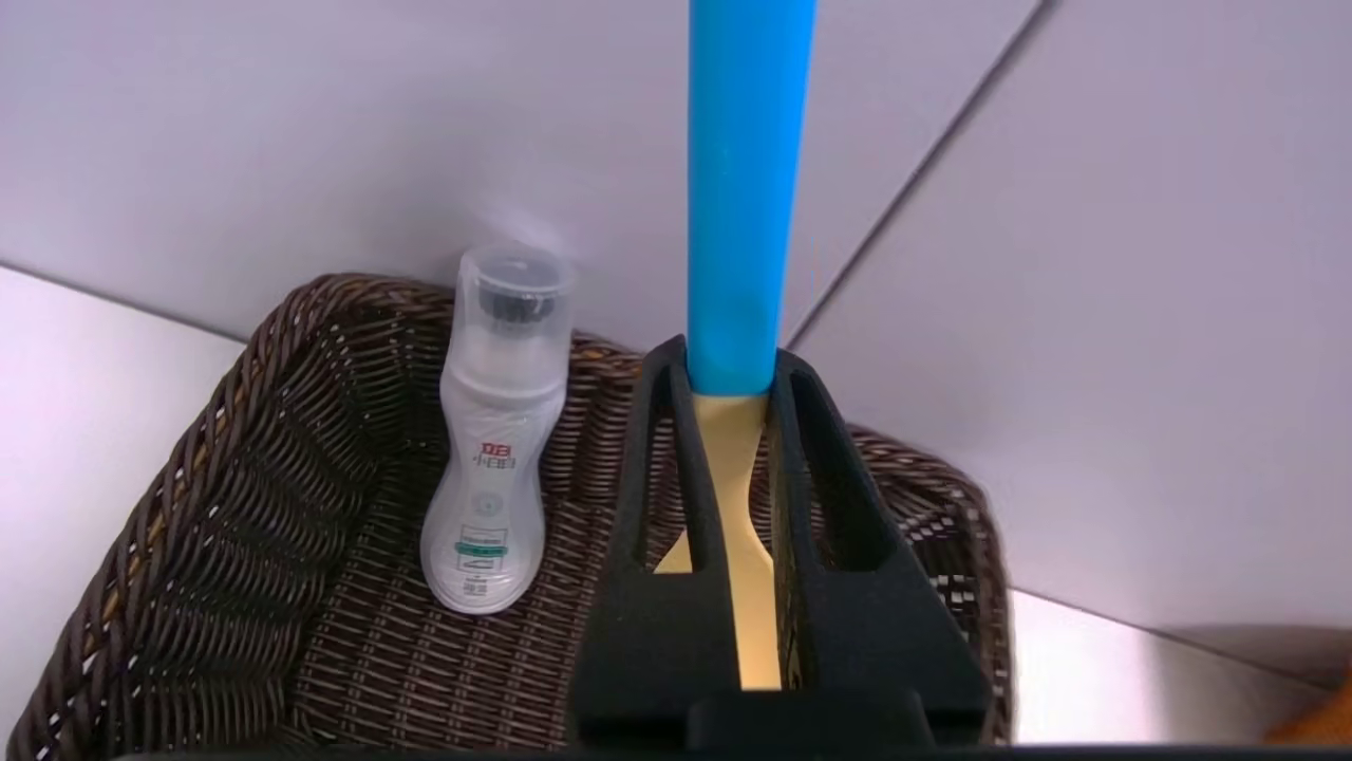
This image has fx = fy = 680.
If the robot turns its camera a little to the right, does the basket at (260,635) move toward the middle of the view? No
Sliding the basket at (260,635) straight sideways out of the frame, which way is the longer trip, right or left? Right
